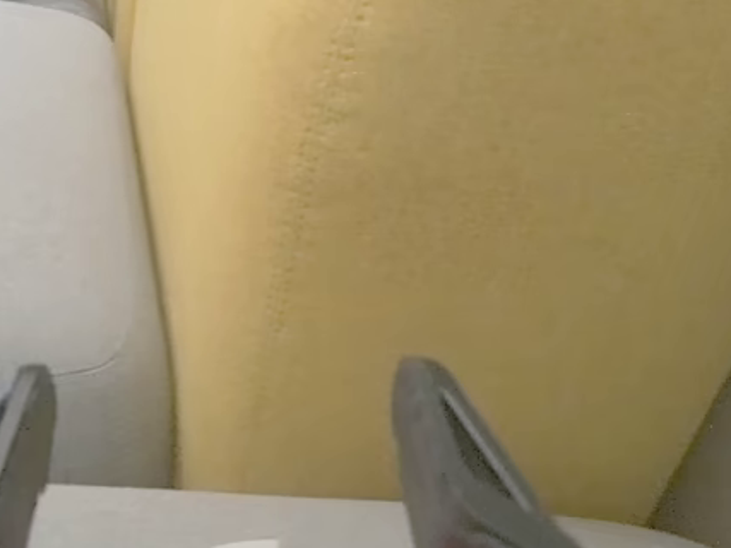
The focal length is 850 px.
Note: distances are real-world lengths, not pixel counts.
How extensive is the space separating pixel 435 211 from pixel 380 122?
0.168 feet

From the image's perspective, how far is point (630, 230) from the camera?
1.474 ft

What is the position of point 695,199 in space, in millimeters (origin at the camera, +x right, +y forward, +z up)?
(160, 453, 36)

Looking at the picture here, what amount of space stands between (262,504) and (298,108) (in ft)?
0.62

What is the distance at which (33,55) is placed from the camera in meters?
1.03

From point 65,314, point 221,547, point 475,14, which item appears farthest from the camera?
point 65,314

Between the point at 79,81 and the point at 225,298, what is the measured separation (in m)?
0.64

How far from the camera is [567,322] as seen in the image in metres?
0.46

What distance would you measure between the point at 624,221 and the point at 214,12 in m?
0.31

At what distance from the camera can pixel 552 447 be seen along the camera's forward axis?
0.50 meters

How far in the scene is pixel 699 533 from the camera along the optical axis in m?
0.57

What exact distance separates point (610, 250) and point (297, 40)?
0.19 meters

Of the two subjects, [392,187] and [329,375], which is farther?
[329,375]

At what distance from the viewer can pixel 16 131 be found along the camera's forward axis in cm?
76.2

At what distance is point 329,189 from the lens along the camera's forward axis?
41.2 centimetres

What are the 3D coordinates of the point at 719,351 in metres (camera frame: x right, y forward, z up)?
(0.197, 0.517, -0.045)

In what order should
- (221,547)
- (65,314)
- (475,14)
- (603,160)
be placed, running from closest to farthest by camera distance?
(221,547)
(475,14)
(603,160)
(65,314)

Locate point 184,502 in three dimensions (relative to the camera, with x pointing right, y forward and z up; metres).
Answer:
(-0.080, 0.363, -0.102)

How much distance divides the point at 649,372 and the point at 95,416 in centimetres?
32.2

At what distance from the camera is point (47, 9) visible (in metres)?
1.33

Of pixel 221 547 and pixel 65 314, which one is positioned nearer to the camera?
pixel 221 547

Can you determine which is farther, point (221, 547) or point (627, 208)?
point (627, 208)

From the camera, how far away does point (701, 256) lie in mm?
471
